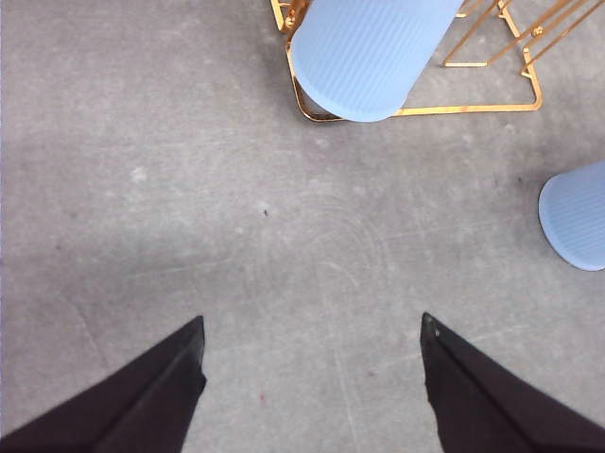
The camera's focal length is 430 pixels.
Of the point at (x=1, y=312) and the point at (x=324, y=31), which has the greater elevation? The point at (x=324, y=31).
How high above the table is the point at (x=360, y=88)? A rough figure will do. 7 centimeters.
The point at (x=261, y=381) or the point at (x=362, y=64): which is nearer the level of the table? The point at (x=261, y=381).
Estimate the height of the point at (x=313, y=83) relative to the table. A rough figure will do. 5 centimeters.
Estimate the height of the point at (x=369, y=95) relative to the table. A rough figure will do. 6 centimeters.
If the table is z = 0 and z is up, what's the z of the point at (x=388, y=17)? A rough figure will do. 11 centimeters.
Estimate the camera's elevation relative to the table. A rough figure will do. 26 centimeters.
